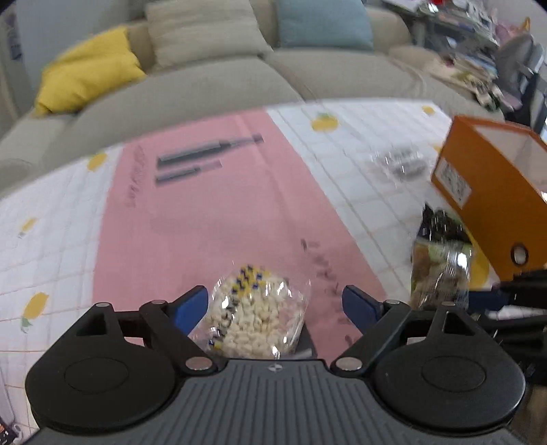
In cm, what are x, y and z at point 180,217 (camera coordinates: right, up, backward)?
(-11.2, 1.4, -28.9)

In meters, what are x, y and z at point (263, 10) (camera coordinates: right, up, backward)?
(-0.051, 0.952, -0.809)

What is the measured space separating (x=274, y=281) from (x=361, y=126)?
36.0cm

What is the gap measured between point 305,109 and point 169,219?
1.149ft

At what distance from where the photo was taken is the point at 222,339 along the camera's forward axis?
7.02 inches

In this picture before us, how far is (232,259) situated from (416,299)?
174 mm

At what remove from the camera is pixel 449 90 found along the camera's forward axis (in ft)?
2.260

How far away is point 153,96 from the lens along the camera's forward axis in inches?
21.94

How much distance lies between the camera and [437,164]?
30.5 centimetres

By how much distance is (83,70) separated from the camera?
1.896ft

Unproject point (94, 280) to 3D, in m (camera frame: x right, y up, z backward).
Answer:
(-0.203, -0.057, -0.233)

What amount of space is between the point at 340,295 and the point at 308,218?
97mm

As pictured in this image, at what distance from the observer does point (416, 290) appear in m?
0.176

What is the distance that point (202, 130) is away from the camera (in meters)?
0.427

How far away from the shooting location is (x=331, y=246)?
0.848ft

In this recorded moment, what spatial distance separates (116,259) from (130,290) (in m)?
0.049

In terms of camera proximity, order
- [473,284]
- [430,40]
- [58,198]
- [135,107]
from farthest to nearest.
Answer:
[430,40], [135,107], [58,198], [473,284]

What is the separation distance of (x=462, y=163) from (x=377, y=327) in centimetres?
29.6

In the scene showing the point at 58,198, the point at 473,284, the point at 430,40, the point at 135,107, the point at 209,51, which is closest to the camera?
the point at 473,284

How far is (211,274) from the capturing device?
0.240 metres

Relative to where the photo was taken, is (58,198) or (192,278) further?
(58,198)

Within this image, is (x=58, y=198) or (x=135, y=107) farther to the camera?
(x=135, y=107)

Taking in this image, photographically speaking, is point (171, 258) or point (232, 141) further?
point (232, 141)
